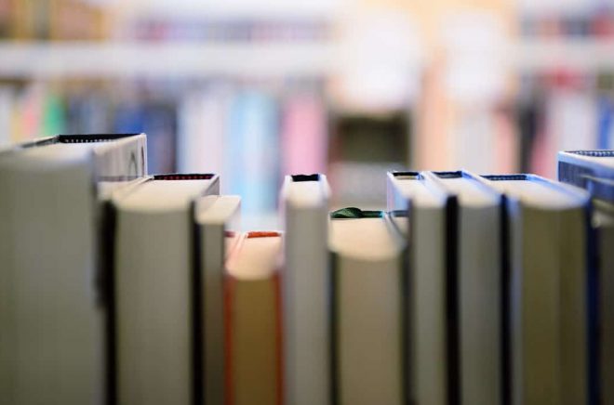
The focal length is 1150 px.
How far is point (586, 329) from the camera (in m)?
0.839
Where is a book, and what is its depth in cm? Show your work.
Location: (253, 151)
Endpoints: (251, 91), (254, 215)
Span in pixels = √((254 - 251)² + (215 - 91)²) = 124 px
Real span ≈ 20.9 cm
Distance = focal length · real span / span in pixels = 1150 · 20.9 / 124 = 193.8 cm
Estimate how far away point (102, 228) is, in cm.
84.3
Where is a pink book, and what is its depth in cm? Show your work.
Location: (304, 136)
Endpoints: (303, 172), (304, 95)
Span in pixels = √((304 - 303)² + (172 - 95)²) = 77 px
Real span ≈ 13.2 cm
Distance = focal length · real span / span in pixels = 1150 · 13.2 / 77 = 197.1 cm
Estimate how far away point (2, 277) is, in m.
0.834
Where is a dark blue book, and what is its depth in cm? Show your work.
Location: (589, 171)
Endpoints: (558, 156), (613, 184)
Span in pixels = √((613 - 558)² + (184 - 156)²) = 62 px
Real span ≈ 4.7 cm
Distance = focal length · real span / span in pixels = 1150 · 4.7 / 62 = 87.2 cm
